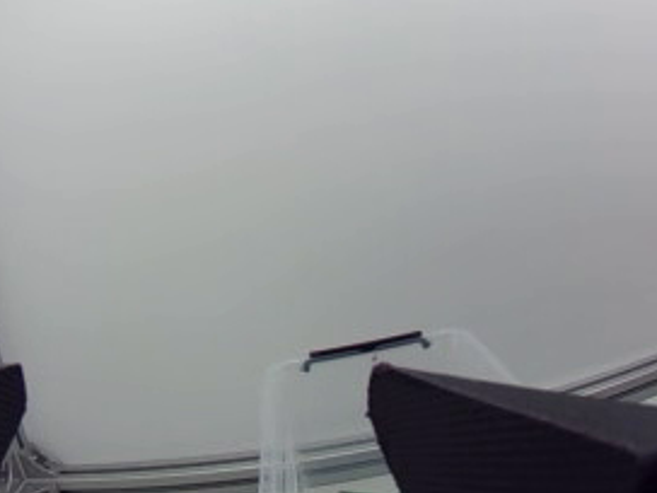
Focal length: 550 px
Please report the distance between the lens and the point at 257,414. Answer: 61.6 cm
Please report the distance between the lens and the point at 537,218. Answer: 61.1 cm
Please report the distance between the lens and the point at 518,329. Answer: 63.4 cm
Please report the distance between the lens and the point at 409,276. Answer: 60.6 cm
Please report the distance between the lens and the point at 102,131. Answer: 54.2 cm
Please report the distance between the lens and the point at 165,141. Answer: 55.1 cm
